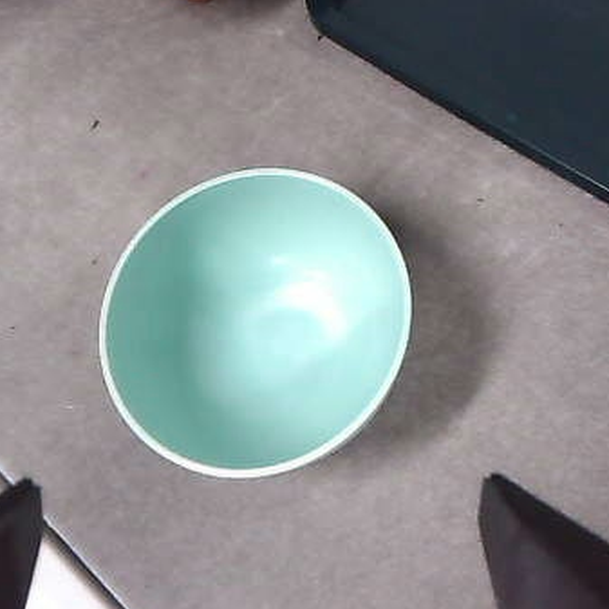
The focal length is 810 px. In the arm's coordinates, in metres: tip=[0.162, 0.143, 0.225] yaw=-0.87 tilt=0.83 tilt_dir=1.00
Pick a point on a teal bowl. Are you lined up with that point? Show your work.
Teal bowl: at (253, 320)
Going straight down, the gripper lands at: (424, 601)
Gap right in the picture ~ -0.063 m
Gap up in the picture ~ 0.113 m
Picture right, in the arm's axes = (cos(yaw), sin(yaw)) = (cos(-0.87), sin(-0.87)) = (0.645, -0.764)
Picture up, in the arm's axes = (-sin(yaw), cos(yaw)) = (0.764, 0.645)
Move = gap right * picture right + gap up * picture up = -0.063 * (0.645, -0.764) + 0.113 * (0.764, 0.645) = (0.046, 0.121) m
New position = tip + move = (0.162, 0.143) + (0.046, 0.121) = (0.208, 0.264) m
Distance to move = sqrt(0.046**2 + 0.121**2) = 0.129 m
Lined up (within 0.02 m)? 0.129 >= 0.02, so no
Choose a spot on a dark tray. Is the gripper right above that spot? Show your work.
Dark tray: at (608, 38)
Going straight down, the gripper lands at: (424, 601)
Gap right in the picture ~ 0.095 m
Gap up in the picture ~ 0.230 m
Picture right, in the arm's axes = (cos(yaw), sin(yaw)) = (cos(-0.87), sin(-0.87)) = (0.645, -0.764)
Picture up, in the arm's axes = (-sin(yaw), cos(yaw)) = (0.764, 0.645)
Move = gap right * picture right + gap up * picture up = 0.095 * (0.645, -0.764) + 0.230 * (0.764, 0.645) = (0.237, 0.076) m
New position = tip + move = (0.162, 0.143) + (0.237, 0.076) = (0.399, 0.219) m
Distance to move = sqrt(0.237**2 + 0.076**2) = 0.249 m
Lined up (within 0.02 m)? 0.249 >= 0.02, so no
